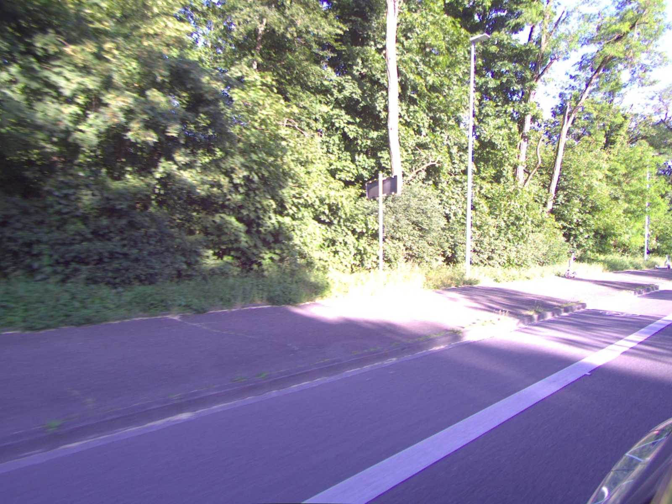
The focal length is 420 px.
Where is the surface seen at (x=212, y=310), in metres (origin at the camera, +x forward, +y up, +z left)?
(7.57, -1.05, 2.29)

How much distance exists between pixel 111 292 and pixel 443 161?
41.0 ft

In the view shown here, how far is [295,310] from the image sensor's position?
8.15 meters

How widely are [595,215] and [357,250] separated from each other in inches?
821

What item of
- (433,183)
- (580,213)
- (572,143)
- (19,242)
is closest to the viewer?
(19,242)

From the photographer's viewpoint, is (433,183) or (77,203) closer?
(77,203)

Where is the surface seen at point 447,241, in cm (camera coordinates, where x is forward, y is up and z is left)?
(1589, 39, -412)

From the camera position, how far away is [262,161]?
967 cm

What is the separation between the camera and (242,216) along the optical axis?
10.1 m

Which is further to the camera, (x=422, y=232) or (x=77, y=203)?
(x=422, y=232)

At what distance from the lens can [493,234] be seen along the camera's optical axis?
18166mm

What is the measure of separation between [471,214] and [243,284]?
11.0 m

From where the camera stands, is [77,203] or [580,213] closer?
[77,203]

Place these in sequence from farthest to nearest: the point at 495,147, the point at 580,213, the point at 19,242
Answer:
the point at 580,213
the point at 495,147
the point at 19,242

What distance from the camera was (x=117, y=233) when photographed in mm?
7522

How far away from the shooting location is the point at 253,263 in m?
10.9

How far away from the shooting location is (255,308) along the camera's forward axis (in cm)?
804

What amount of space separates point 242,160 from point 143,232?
2609 mm

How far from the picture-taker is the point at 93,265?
7345 millimetres

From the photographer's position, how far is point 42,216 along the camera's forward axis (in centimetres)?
696

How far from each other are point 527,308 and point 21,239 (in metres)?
10.4

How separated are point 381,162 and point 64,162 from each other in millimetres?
12747

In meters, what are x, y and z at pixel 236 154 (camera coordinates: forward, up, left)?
(8.86, 2.03, 2.17)
